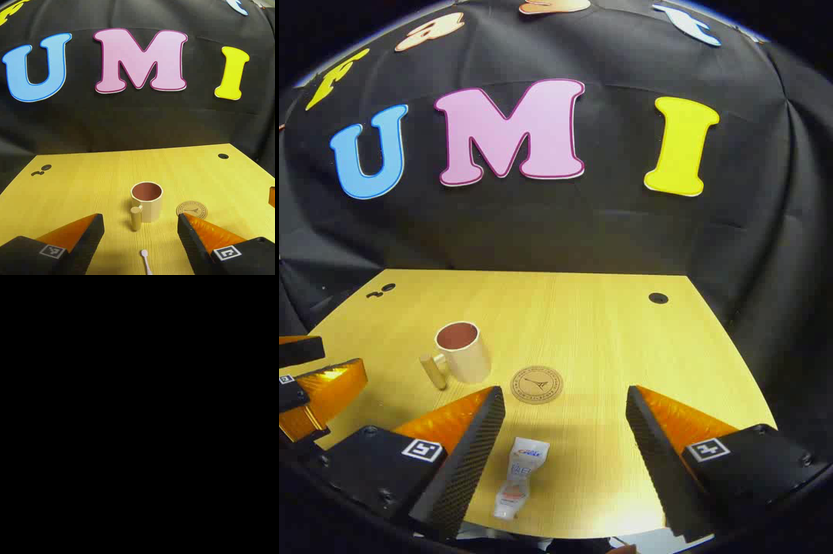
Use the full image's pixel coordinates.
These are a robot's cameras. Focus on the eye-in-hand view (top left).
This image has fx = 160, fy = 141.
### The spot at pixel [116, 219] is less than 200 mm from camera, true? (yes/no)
No.

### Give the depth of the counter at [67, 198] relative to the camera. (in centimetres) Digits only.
42.5

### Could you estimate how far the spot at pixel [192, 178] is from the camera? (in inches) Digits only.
20.0

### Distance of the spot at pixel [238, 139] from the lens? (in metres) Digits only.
0.709

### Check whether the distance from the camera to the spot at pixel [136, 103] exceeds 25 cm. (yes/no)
Yes.

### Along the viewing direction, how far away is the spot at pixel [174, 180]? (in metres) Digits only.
0.501

